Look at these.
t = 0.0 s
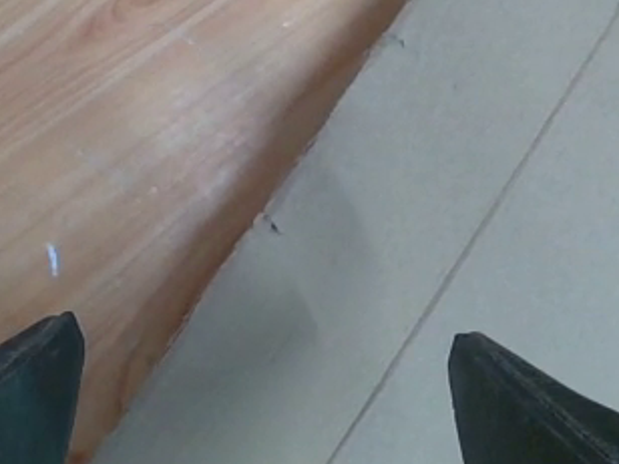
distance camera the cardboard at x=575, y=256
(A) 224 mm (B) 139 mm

(A)

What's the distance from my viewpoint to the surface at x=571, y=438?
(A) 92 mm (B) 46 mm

(A)

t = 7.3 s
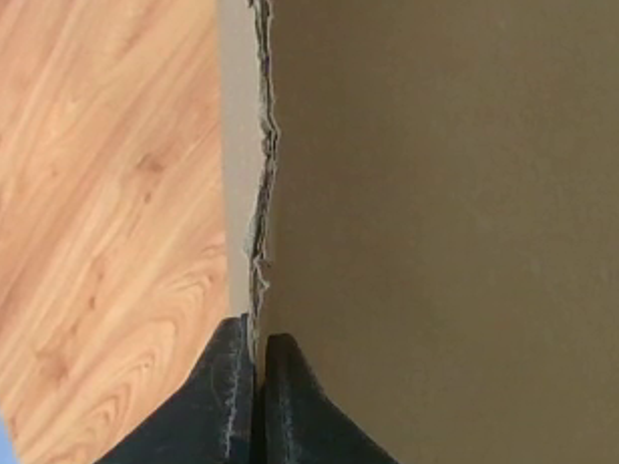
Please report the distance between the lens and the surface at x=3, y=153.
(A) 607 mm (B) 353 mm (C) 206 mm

(A)

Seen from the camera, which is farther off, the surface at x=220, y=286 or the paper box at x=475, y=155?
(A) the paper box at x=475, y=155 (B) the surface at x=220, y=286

(B)

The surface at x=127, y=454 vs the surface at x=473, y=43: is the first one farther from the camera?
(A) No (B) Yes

(A)

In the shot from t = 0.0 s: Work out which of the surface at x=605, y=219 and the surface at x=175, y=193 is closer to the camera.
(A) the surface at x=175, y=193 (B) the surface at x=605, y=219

(A)

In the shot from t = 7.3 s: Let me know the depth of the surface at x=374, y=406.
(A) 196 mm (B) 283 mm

(A)

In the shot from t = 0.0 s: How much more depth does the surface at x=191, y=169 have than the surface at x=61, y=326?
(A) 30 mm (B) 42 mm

(B)

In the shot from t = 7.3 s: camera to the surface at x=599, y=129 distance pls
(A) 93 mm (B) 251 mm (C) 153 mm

(B)

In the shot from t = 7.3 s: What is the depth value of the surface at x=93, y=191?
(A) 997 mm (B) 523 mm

(B)

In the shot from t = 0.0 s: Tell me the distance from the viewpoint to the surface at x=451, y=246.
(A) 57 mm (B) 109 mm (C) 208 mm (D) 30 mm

(C)

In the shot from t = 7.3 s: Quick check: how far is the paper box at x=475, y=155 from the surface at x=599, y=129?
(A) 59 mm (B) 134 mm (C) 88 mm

(A)

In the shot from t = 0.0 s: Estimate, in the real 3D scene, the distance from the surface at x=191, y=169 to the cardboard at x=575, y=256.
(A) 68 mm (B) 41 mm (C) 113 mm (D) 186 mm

(C)

